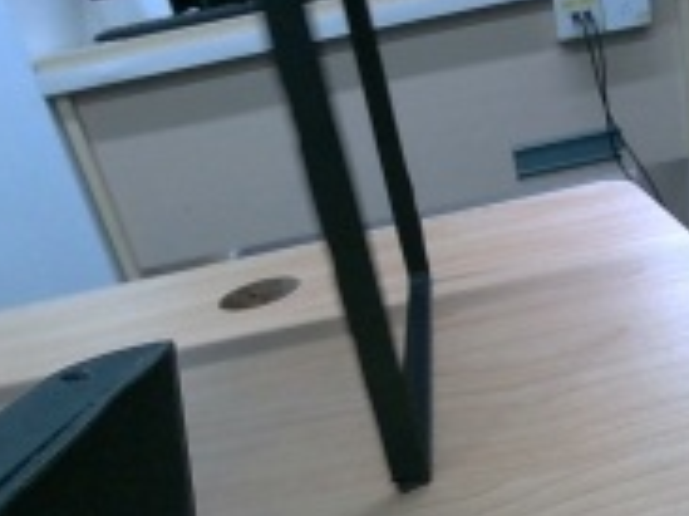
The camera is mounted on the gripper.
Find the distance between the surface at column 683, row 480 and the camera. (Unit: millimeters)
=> 208
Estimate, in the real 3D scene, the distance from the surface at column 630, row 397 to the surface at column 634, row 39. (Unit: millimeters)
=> 1327
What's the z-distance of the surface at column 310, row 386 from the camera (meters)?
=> 0.330
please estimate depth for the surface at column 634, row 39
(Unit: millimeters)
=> 1432
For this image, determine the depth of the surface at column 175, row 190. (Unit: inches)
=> 63.4
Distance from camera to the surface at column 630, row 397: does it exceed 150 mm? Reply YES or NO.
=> YES
